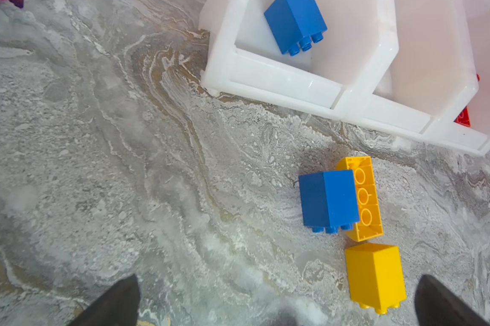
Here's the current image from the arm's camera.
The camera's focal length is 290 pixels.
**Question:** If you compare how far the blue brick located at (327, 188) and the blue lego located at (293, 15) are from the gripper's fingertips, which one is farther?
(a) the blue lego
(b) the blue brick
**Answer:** a

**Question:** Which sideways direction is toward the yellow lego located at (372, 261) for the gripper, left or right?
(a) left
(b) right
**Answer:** b

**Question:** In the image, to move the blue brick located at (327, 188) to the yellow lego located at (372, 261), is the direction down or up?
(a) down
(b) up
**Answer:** a

